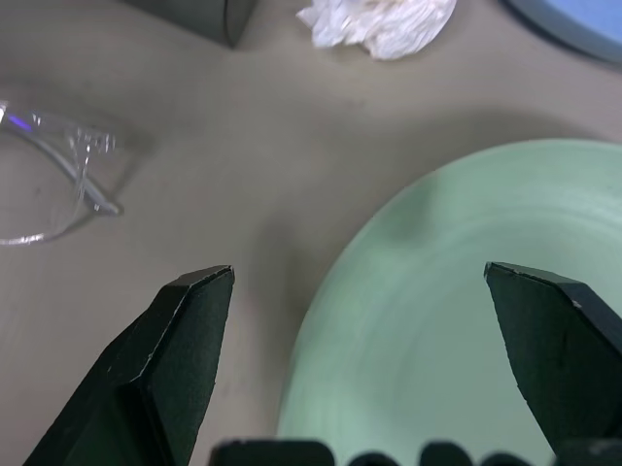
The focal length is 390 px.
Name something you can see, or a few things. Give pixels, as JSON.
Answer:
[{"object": "mint green plate", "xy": [457, 291]}]

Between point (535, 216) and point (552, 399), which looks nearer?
point (552, 399)

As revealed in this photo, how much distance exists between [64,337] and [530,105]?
0.653 feet

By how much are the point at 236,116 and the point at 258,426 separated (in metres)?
0.111

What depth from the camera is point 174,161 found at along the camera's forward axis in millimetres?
141

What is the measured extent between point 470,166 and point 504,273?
58mm

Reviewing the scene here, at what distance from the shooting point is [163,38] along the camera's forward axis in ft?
0.480

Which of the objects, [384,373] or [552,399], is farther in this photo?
[384,373]

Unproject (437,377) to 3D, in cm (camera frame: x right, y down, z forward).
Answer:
(4.7, 5.1, 13.6)

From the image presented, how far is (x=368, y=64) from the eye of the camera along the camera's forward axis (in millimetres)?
154

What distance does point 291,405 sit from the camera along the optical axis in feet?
0.421

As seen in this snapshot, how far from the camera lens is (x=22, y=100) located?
13.8 centimetres

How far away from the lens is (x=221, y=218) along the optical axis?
0.456ft

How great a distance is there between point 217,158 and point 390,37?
0.083 m

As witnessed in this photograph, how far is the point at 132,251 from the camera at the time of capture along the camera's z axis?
0.135m

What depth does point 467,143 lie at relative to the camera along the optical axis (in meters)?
0.152

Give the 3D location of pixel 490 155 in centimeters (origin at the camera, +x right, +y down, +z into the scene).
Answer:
(6.7, -2.8, 13.9)
